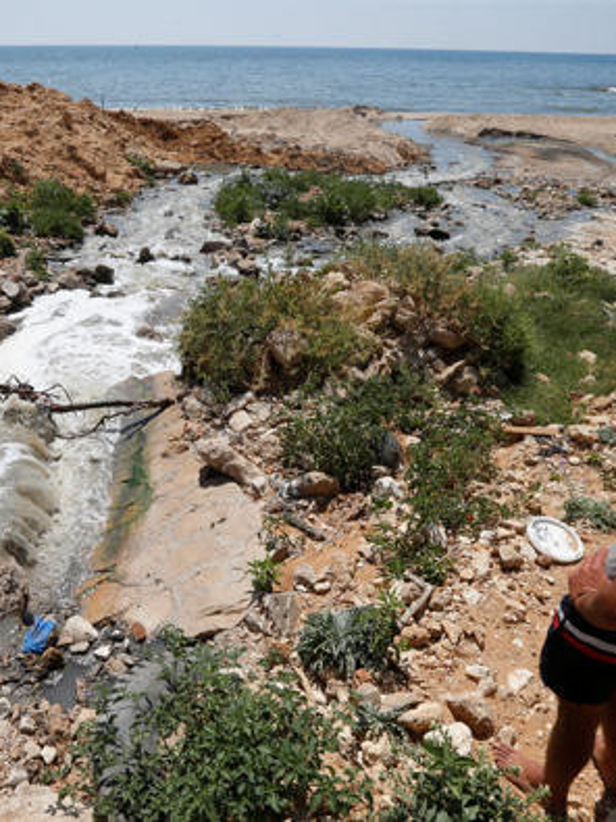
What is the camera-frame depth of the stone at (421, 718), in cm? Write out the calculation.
Edge pixels: (403, 729), (446, 706)
Physical size across the line of sight ≈ 28.3 cm
Size in pixels = √((446 - 403)² + (729 - 706)²) = 49 px
Focal length ≈ 590 px
Distance from the camera = focal length × physical size / size in pixels = 590 × 28.3 / 49 = 340.8 cm
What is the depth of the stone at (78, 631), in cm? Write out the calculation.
Edge pixels: (58, 632), (98, 632)
Physical size across the line of sight ≈ 32.9 cm
Size in pixels = 98 - 58 = 40 px
Distance from the camera = focal length × physical size / size in pixels = 590 × 32.9 / 40 = 485.3 cm
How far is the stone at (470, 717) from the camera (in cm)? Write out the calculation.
Edge pixels: (449, 695), (494, 734)
Physical size across the line of sight ≈ 35.0 cm
Size in pixels = √((494 - 449)² + (734 - 695)²) = 60 px
Distance from the camera = focal length × physical size / size in pixels = 590 × 35.0 / 60 = 344.2 cm
